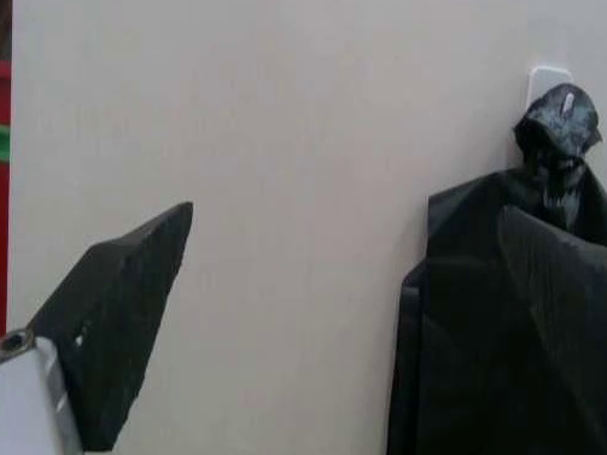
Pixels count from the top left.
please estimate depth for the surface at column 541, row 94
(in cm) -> 44.8 centimeters
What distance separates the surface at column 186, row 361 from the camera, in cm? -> 45.5 centimeters
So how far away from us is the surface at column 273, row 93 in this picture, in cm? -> 43.3 centimeters
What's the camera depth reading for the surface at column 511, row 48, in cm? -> 44.4 centimeters
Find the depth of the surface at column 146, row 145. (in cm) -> 42.8 centimeters
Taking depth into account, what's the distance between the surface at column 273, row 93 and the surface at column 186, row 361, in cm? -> 24.9 centimeters
